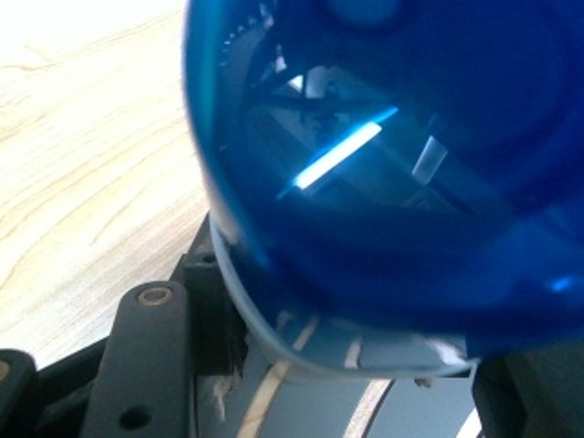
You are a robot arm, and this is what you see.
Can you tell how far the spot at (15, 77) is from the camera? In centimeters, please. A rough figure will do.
23 cm
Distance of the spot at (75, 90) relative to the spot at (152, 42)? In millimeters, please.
56 mm
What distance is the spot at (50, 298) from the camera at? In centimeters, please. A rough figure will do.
18 cm
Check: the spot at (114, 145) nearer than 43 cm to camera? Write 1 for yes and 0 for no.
1
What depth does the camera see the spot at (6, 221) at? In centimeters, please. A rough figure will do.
20 cm
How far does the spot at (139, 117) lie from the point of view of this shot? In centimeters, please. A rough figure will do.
23 cm
